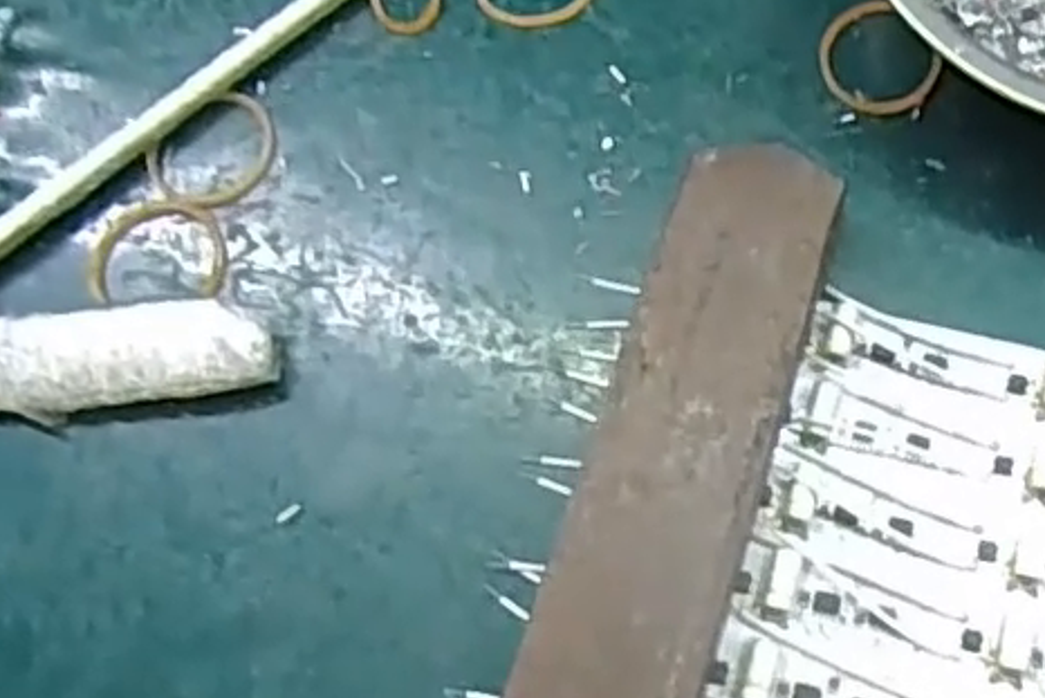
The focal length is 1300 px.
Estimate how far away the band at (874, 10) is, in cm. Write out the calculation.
Edges: (832, 19), (918, 110)
True size ≈ 2.9 cm
Apparent size = √((918 - 832)² + (110 - 19)²) = 125 px
Distance = focal length × true size / apparent size = 1300 × 2.9 / 125 = 30.2 cm
